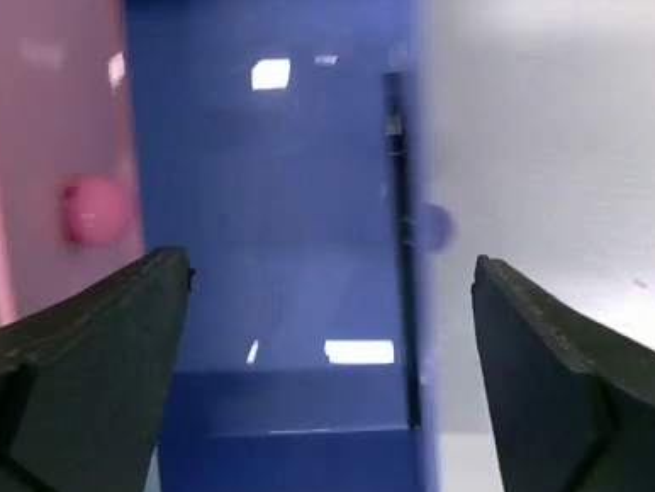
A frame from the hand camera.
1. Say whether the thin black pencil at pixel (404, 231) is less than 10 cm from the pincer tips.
No.
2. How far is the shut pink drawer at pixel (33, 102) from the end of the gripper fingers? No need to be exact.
Roughly 8 cm.
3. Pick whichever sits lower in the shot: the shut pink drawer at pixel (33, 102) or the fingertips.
The fingertips.
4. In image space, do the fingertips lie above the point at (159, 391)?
Yes.
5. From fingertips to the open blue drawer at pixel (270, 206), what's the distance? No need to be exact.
Roughly 15 cm.
